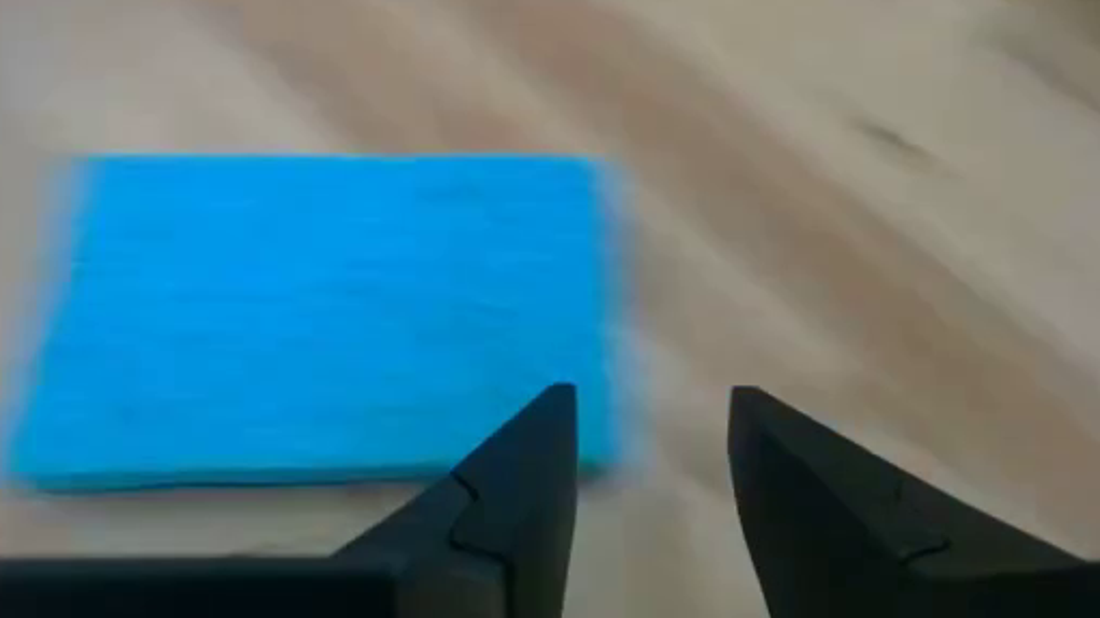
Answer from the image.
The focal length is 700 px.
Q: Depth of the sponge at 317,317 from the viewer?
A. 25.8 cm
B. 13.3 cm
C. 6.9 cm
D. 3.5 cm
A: B
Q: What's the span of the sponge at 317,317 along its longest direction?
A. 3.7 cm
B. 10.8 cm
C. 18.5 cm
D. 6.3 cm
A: B
